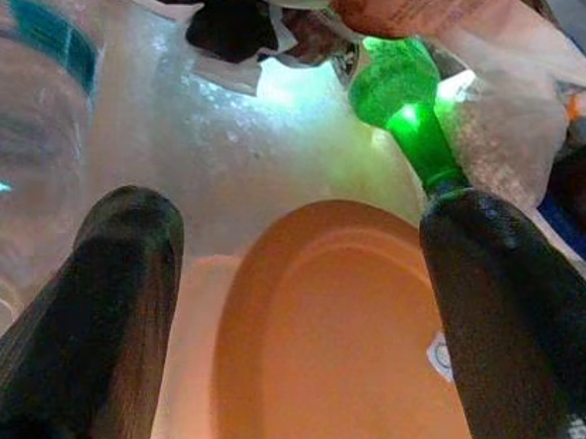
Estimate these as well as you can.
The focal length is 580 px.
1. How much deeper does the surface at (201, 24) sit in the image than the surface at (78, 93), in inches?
approximately 5.2 inches
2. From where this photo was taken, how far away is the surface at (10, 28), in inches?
approximately 6.5 inches
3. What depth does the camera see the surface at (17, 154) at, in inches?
approximately 5.9 inches
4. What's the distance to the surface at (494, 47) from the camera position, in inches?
approximately 14.2 inches
